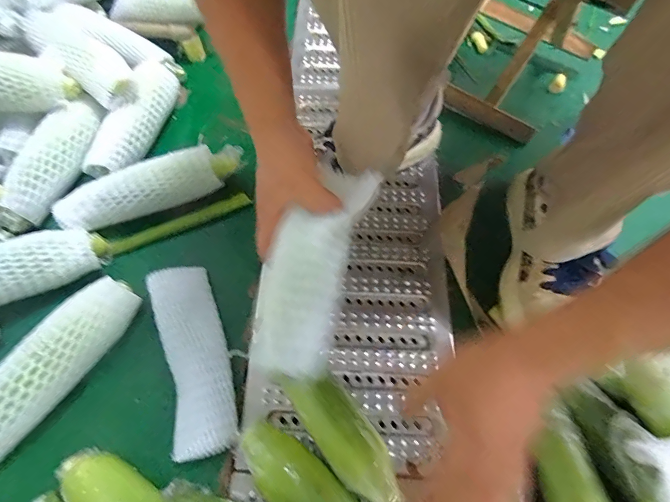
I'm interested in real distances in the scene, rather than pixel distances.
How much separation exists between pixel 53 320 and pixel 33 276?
71mm

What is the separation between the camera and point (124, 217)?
1.637ft

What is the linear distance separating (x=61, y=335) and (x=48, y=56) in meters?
0.403

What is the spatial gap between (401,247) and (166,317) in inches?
12.41

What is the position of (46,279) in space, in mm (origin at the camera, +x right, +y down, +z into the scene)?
(-344, 34, 437)

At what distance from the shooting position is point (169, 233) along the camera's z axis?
0.517 meters

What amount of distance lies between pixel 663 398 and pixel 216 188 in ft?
1.813

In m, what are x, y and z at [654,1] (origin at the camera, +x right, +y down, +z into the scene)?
(0.189, -0.148, 0.216)

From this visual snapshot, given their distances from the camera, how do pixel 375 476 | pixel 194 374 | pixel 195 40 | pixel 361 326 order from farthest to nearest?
pixel 195 40
pixel 361 326
pixel 194 374
pixel 375 476

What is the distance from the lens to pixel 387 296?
0.480 meters

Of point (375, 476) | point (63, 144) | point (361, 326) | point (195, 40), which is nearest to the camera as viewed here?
point (375, 476)

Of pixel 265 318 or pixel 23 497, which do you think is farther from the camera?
pixel 23 497

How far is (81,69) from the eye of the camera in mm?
517

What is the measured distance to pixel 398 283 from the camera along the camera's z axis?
487 mm

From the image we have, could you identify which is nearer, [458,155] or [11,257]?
[11,257]

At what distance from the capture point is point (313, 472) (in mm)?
345

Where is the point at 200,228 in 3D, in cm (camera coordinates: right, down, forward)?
(-19.5, -3.2, 52.9)

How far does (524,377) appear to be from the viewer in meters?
0.262

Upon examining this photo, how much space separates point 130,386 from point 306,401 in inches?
8.61

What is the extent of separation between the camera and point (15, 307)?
44.9cm

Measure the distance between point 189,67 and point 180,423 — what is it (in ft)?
2.013

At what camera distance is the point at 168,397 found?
0.431 m

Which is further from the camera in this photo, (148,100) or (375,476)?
(148,100)
